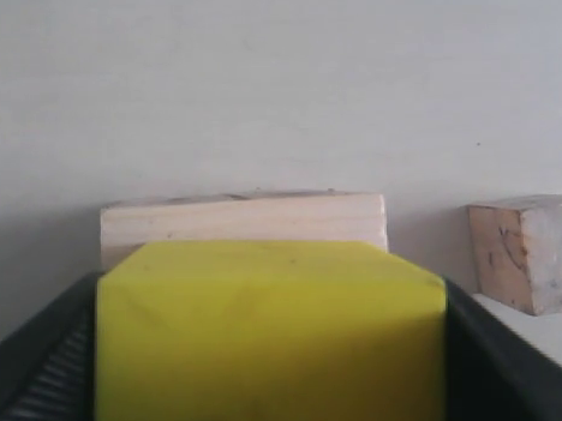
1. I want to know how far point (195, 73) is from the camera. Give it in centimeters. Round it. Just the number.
24
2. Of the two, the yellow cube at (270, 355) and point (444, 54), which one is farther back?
point (444, 54)
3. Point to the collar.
No collar in view.
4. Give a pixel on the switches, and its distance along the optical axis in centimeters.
Not in frame.
